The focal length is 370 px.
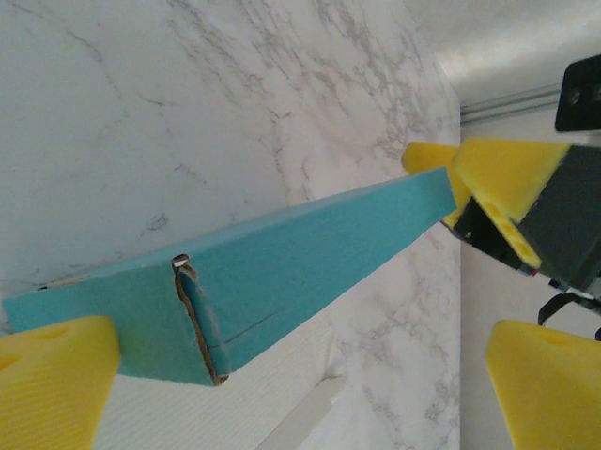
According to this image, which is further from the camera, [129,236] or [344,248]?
[129,236]

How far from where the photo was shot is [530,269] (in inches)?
8.04

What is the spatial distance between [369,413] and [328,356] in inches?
4.31

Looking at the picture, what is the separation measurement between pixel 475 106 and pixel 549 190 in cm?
75.3

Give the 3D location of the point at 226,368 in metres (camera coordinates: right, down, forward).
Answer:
(-0.016, 0.032, 0.080)

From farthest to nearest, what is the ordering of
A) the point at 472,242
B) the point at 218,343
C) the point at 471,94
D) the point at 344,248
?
1. the point at 471,94
2. the point at 472,242
3. the point at 344,248
4. the point at 218,343

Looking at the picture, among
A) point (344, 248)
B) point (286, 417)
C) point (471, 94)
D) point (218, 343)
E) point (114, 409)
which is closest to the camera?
point (218, 343)

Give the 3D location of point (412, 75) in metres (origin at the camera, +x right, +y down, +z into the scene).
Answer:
(0.175, -0.229, 0.565)

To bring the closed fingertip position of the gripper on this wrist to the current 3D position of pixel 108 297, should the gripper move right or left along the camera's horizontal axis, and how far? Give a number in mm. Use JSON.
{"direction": "left", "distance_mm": 51}

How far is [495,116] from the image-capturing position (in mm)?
783

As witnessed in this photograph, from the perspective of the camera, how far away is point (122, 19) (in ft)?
0.662

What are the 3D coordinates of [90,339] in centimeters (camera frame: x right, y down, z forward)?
(-4.8, 2.7, 8.4)

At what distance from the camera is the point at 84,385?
0.082 m

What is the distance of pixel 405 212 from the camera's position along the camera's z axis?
5.99 inches

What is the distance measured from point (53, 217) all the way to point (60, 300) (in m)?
0.073

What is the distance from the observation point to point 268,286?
0.092m

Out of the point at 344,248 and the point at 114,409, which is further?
the point at 114,409

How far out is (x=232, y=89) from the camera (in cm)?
26.5

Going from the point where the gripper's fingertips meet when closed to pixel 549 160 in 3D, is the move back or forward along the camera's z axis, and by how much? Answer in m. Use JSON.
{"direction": "forward", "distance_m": 0.045}

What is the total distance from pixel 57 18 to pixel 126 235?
0.111 metres

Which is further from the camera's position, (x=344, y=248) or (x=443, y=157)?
(x=443, y=157)

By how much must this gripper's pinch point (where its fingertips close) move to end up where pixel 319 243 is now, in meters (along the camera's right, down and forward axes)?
(0.005, -0.024, 0.013)

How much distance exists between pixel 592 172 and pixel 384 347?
1.102ft

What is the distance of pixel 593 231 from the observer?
14.4 centimetres

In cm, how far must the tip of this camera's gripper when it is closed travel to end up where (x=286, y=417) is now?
23.0

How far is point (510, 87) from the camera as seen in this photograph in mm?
727

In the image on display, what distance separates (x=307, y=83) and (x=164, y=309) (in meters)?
0.300
